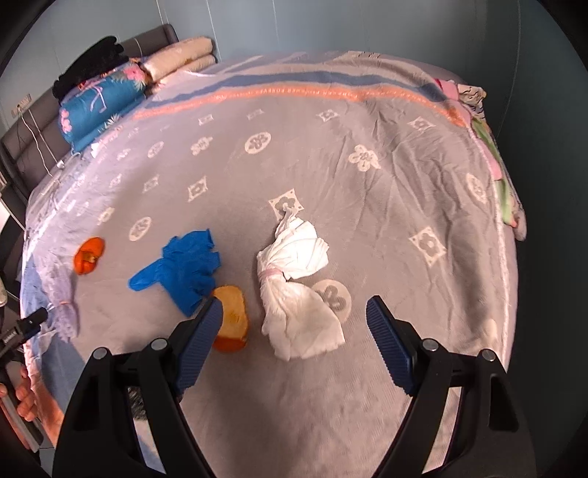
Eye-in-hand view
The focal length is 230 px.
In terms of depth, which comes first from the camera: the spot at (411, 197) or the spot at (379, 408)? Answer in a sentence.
The closer one is the spot at (379, 408).
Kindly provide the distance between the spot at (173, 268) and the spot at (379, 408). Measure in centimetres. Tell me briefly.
Roughly 22.8 centimeters.
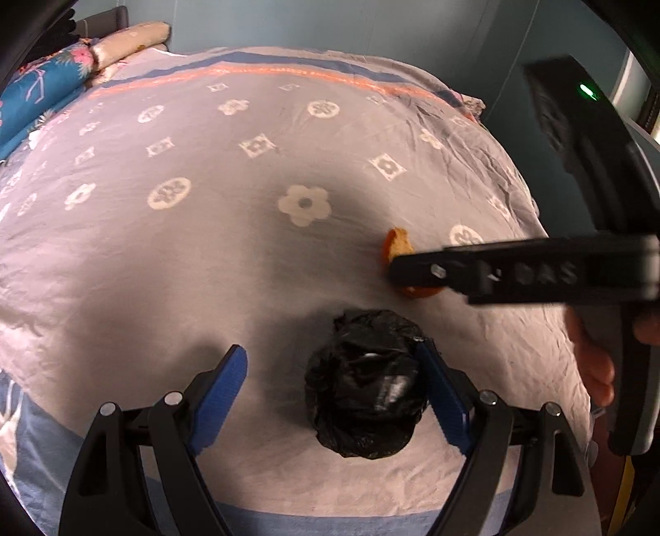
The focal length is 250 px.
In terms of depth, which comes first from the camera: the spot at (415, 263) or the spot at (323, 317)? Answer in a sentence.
The closer one is the spot at (415, 263).
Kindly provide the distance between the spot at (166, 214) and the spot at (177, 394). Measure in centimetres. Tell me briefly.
Roughly 17.4 centimeters.
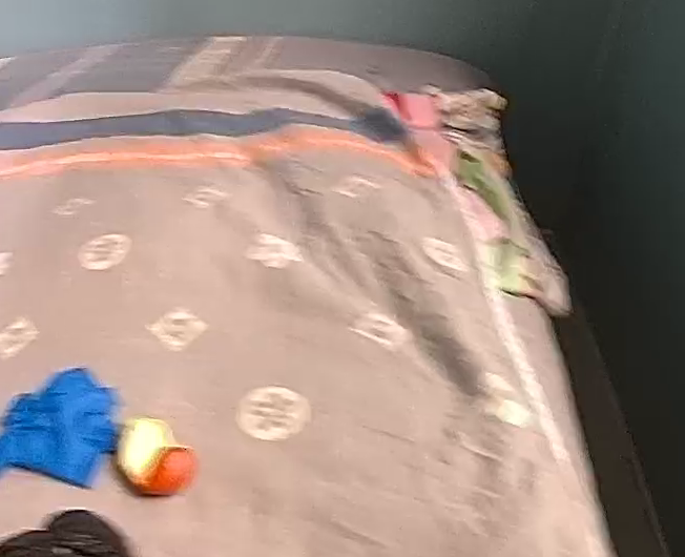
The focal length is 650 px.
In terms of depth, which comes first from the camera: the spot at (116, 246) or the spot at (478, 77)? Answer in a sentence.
The closer one is the spot at (116, 246).
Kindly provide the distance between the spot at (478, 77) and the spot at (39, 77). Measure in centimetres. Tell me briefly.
Roughly 104.1 centimeters.
